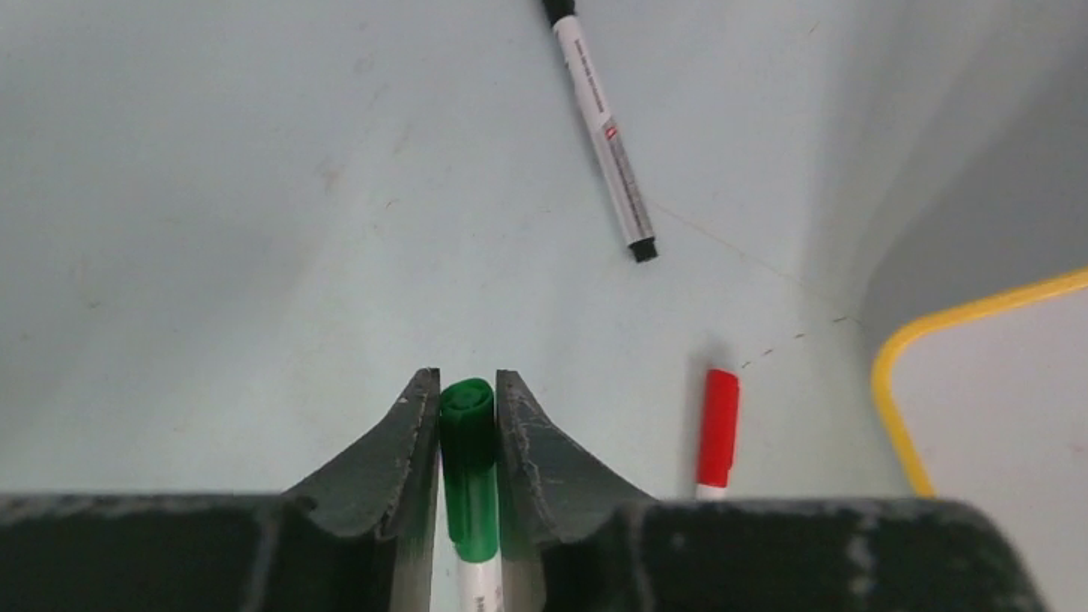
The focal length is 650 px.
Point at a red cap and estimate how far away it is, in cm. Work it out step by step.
Pixel: (722, 382)
Opposite edges: (713, 485), (724, 371)
Apparent size = √((724 - 713)² + (485 - 371)²) = 115 px
True size ≈ 4.1 cm
Depth = focal length × true size / apparent size = 650 × 4.1 / 115 = 23.2 cm
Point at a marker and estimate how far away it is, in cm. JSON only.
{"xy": [629, 195], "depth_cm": 24.3}
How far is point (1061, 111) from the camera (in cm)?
29.0
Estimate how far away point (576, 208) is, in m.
0.248
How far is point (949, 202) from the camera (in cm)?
27.3
